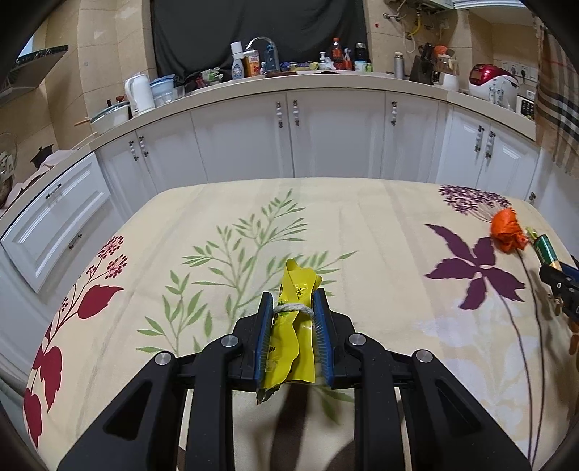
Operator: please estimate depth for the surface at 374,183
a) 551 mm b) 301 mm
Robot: b
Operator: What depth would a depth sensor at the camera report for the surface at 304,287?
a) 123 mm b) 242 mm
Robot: a
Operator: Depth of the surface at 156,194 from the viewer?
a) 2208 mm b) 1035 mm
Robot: b
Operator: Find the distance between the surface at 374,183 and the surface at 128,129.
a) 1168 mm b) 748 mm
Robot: a
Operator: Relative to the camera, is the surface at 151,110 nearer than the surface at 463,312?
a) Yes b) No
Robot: b
